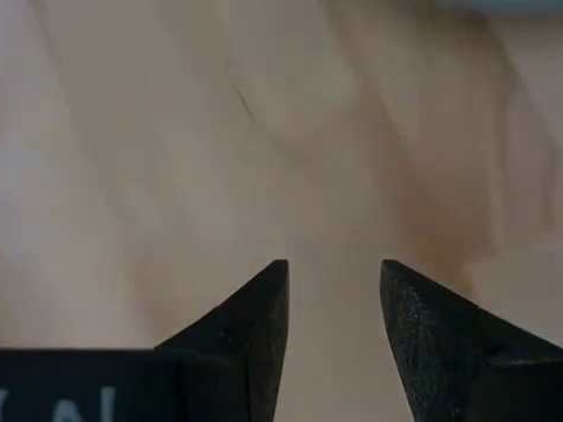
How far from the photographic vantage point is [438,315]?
0.070 m

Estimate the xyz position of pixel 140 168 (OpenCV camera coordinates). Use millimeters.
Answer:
(-68, -21, 188)

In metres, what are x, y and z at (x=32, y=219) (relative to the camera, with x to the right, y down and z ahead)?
(-0.134, 0.005, 0.213)

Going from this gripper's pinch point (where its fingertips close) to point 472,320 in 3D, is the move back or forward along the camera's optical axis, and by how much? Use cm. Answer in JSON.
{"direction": "back", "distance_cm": 4.2}

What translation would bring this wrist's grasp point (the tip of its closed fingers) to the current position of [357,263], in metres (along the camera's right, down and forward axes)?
(0.013, 0.000, 0.040)

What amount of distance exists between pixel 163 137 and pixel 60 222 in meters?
0.076

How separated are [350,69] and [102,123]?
4.99 inches

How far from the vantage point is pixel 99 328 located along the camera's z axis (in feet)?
0.637

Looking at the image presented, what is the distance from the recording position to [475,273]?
13.3 cm

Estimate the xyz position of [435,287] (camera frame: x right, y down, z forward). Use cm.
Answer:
(3.5, 1.8, 8.4)

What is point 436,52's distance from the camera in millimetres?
140

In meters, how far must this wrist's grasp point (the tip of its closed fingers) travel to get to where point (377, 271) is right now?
0.042

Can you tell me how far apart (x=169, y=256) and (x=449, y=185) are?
12.6cm

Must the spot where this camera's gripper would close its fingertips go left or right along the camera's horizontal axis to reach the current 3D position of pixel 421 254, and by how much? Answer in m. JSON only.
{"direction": "right", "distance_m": 0.035}

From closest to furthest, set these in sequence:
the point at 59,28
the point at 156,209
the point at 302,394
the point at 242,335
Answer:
the point at 242,335 → the point at 302,394 → the point at 156,209 → the point at 59,28

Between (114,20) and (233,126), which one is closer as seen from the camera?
(233,126)

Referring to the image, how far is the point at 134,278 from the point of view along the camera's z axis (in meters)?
0.187

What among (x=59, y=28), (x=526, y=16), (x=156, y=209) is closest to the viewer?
(x=526, y=16)

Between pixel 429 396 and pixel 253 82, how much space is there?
13.9 centimetres

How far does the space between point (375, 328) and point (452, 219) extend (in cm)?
5.1

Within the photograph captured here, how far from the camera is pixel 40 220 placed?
0.211m

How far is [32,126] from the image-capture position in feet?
0.706

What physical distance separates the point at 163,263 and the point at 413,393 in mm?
131

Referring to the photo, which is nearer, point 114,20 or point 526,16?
point 526,16

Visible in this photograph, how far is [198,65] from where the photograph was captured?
0.583 feet

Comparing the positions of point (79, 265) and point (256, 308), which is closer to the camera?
point (256, 308)

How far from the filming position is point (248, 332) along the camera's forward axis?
65 mm
